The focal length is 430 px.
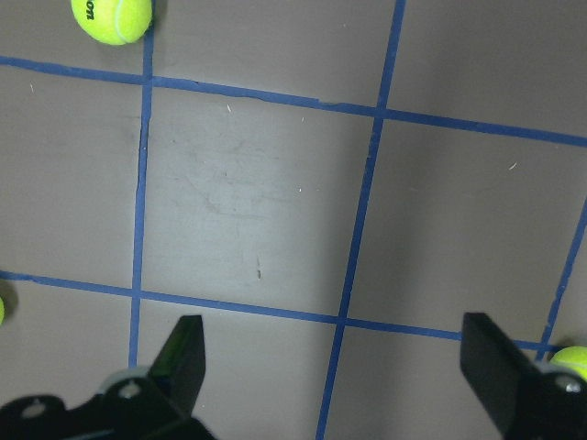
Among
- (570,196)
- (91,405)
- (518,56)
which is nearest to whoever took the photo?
(91,405)

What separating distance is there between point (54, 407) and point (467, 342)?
0.117 meters

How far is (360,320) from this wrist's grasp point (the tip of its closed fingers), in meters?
0.355

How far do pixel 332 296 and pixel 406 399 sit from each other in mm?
166

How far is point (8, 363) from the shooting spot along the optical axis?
524mm

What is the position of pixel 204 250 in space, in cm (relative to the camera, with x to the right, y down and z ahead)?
(-10.9, 3.6, 48.1)

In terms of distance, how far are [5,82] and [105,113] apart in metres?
0.105

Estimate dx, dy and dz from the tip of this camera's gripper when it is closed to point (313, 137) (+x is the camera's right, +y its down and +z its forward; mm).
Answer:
(1, -122, 287)

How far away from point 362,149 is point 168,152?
20.5 centimetres

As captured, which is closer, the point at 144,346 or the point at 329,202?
the point at 329,202

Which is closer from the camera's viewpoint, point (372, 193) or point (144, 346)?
point (372, 193)

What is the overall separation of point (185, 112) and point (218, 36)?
8.2 centimetres

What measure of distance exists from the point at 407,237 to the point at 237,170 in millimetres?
200

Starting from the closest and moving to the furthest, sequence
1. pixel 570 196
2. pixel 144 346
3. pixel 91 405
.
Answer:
pixel 91 405 → pixel 570 196 → pixel 144 346

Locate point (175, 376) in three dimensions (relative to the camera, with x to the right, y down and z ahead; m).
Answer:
(-0.033, 0.042, 0.112)

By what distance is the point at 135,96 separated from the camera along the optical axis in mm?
439

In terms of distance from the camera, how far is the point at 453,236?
47.1cm

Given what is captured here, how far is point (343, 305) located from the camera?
1.625 feet

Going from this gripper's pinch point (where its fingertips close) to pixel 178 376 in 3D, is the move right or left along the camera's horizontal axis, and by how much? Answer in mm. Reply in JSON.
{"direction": "left", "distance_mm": 44}

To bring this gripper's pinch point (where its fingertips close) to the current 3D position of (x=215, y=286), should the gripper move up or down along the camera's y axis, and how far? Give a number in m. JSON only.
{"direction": "down", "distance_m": 0.040}

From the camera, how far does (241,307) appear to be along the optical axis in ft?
1.635

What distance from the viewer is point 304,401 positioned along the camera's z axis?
1.737 feet

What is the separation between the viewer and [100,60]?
430 mm

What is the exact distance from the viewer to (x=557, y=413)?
0.088 m

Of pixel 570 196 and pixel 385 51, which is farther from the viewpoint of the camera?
pixel 570 196

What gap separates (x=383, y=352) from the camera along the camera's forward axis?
20.08 inches

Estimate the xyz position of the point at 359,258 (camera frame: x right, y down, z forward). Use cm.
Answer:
(6.6, 4.4, 48.0)
